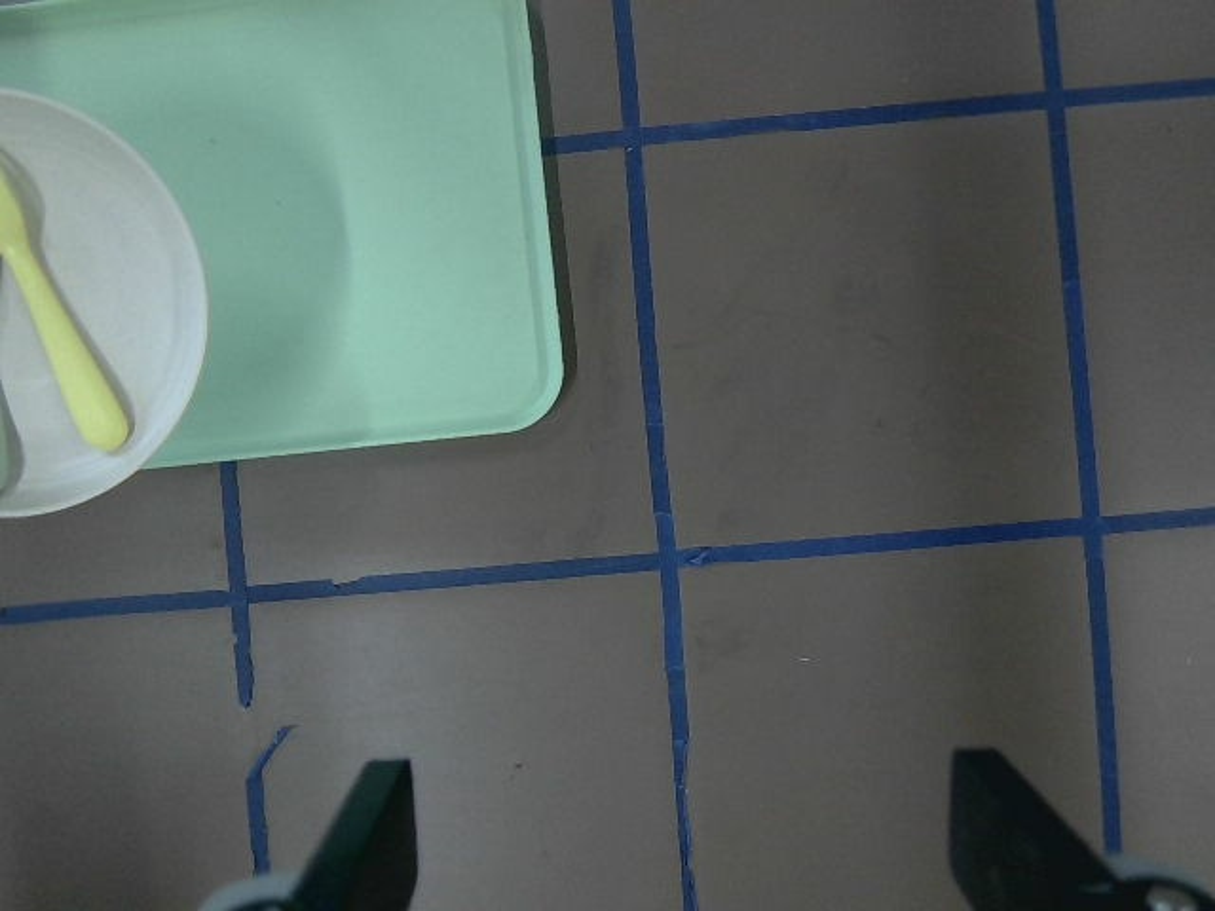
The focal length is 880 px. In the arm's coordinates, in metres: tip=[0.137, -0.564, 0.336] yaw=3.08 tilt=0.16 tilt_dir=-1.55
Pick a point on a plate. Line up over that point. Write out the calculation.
Plate: pixel (143, 287)
Spot straight below the gripper: (648, 594)
Error right in the picture ≈ -0.272 m
Error up in the picture ≈ 0.175 m
Picture right, in the arm's axes = (cos(yaw), sin(yaw)) = (cos(3.08), sin(3.08)) = (-0.998, 0.062)
Picture up, in the arm's axes = (-sin(yaw), cos(yaw)) = (-0.062, -0.998)
Move = error right × picture right + error up × picture up = -0.272 × (-0.998, 0.062) + 0.175 × (-0.062, -0.998) = (0.261, -0.192) m
New position = tip + move = (0.137, -0.564) + (0.261, -0.192) = (0.398, -0.756) m
Distance to move = √(0.261² + (-0.192)²) = 0.324 m
Lined up already (within 0.02 m)? 0.324 ≥ 0.02, so no
